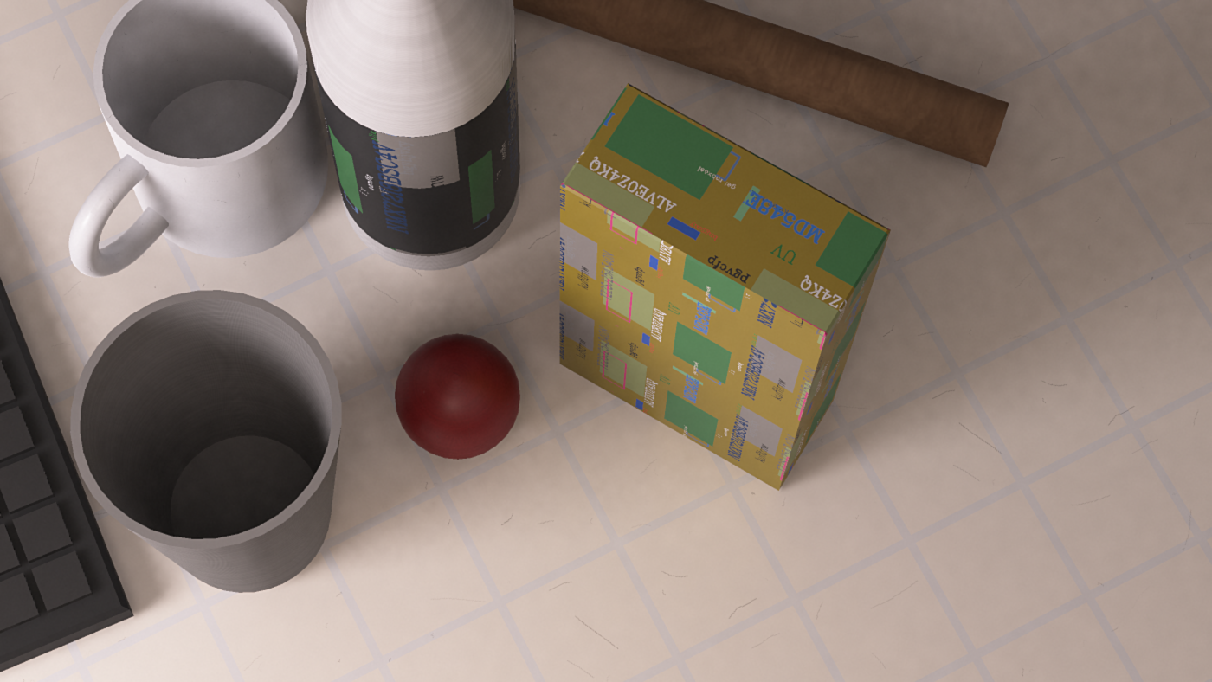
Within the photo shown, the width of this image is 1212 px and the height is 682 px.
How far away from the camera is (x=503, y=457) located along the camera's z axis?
3.046 feet

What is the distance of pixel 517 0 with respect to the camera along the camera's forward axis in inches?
38.10

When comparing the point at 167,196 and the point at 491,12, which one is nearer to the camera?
the point at 491,12

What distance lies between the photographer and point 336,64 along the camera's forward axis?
0.811 meters

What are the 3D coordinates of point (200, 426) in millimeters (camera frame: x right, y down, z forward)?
(-141, 30, 907)

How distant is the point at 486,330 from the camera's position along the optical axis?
3.095ft

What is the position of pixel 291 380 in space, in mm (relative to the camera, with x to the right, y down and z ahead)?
(-104, 13, 864)

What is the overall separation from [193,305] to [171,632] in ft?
0.454

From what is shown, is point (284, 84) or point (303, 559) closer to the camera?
point (303, 559)

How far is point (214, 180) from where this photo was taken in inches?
34.67

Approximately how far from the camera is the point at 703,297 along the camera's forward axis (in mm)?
793

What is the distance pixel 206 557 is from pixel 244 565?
28mm

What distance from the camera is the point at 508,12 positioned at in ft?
2.693

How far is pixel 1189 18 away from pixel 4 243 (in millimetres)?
450

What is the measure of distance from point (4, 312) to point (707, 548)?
10.37 inches

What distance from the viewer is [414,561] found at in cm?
91.6

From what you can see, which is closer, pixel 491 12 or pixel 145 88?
pixel 491 12
